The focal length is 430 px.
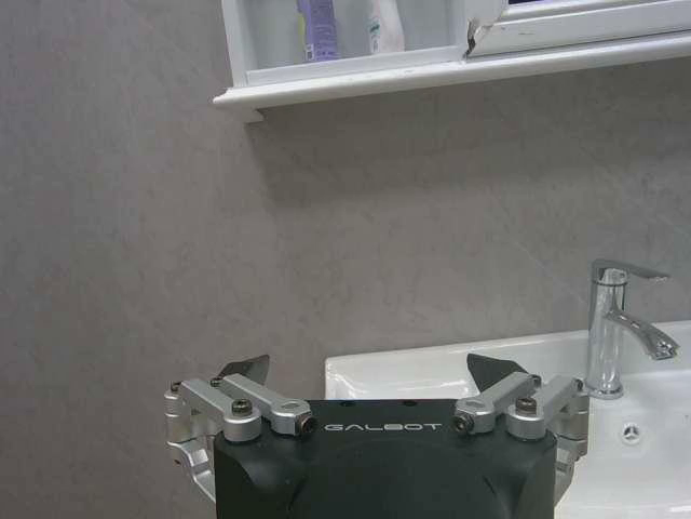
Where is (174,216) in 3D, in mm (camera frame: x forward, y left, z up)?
(630, 256, 71)

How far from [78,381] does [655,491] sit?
0.848m

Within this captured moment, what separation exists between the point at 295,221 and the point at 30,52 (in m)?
0.436

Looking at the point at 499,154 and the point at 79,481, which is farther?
the point at 79,481

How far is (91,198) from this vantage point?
0.628 metres

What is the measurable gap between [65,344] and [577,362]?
795 millimetres

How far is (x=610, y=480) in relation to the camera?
540 mm

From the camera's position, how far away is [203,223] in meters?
0.631

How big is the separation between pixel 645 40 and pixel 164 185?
0.632 m

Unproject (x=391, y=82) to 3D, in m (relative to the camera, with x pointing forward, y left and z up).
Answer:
(0.484, -0.051, 0.207)

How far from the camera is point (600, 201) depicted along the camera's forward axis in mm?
613

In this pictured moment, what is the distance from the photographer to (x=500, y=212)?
2.031 feet

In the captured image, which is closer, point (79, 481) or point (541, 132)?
point (541, 132)

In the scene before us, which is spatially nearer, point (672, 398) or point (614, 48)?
point (614, 48)

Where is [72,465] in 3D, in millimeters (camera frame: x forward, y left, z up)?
(716, 465, -341)

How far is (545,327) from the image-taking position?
65.1 centimetres

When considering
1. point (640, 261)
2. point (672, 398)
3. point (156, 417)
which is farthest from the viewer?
point (156, 417)

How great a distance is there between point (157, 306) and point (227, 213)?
0.186m

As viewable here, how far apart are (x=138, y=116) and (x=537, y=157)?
571 millimetres

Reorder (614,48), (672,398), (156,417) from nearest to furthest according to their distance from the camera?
(614,48) < (672,398) < (156,417)

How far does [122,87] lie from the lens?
597 mm

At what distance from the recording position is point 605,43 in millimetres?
473

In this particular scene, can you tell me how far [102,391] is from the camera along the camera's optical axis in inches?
27.10
